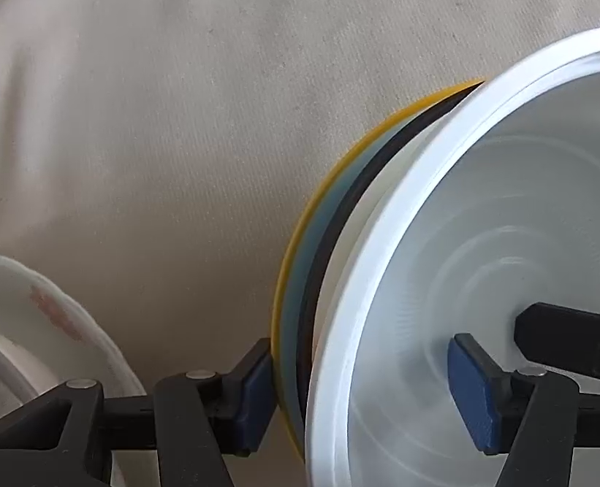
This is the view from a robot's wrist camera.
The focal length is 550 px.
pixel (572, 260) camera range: 141 mm
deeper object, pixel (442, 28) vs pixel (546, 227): Pixel (442, 28)
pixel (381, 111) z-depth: 220 mm
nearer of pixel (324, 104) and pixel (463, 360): Pixel (463, 360)
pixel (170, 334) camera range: 225 mm
